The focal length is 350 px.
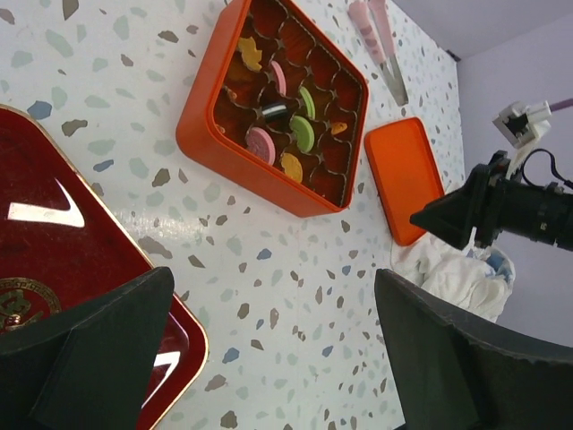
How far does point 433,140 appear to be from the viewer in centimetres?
67.6

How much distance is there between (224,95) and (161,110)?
5.7 centimetres

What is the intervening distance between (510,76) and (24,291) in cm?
93.2

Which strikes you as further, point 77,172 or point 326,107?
point 326,107

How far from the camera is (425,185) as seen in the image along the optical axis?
0.620m

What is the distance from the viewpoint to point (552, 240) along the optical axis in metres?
0.350

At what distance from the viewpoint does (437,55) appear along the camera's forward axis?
73.8cm

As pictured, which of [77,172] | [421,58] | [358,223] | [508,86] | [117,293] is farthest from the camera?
[508,86]

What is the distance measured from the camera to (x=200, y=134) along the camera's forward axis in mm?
284

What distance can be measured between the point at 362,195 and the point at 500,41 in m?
0.602

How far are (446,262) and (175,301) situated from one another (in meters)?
0.456

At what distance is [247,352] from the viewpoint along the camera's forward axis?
13.27 inches

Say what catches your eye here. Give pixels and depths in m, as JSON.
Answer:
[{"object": "red tin", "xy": [89, 260], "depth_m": 0.253}]

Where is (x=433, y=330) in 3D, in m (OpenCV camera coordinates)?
(0.036, 0.028, 0.087)

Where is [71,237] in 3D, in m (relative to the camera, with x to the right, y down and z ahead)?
(-0.158, 0.014, 0.246)

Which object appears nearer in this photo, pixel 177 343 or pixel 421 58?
pixel 177 343

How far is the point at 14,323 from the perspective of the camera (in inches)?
8.66

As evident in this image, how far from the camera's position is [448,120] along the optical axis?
2.414 ft
